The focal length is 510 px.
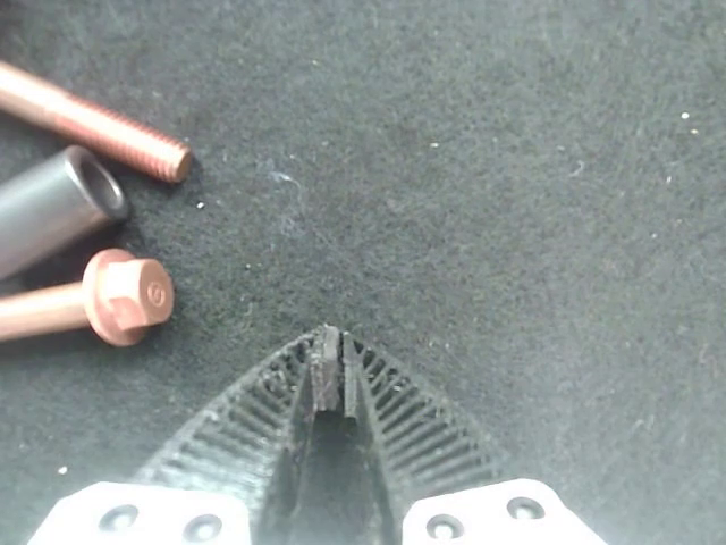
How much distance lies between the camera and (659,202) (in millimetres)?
130

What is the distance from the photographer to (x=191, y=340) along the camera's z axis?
0.451 ft

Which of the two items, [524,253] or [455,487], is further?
[524,253]

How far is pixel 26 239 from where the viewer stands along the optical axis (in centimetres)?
12.4

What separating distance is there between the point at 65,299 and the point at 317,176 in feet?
0.22

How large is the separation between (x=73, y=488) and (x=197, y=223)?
77mm

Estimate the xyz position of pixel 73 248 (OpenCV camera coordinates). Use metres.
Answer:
(-0.074, -0.004, 0.136)

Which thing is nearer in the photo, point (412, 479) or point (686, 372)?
point (412, 479)

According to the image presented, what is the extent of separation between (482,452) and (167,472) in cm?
5.2

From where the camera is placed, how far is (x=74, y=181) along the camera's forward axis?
12.1cm

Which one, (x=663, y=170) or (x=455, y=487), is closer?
(x=455, y=487)

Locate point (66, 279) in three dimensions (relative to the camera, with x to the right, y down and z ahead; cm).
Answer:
(-7.7, 0.4, 13.6)

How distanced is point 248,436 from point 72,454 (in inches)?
3.07

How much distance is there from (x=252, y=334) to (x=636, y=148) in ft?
0.36

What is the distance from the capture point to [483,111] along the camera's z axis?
13.0cm

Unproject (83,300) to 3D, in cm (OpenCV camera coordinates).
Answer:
(-6.5, 0.9, 12.3)

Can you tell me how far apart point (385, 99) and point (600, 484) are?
0.378 ft

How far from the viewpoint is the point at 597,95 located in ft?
0.42

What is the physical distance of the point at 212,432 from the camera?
9.1 cm

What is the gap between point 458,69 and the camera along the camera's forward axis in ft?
0.42

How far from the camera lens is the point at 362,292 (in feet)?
0.44
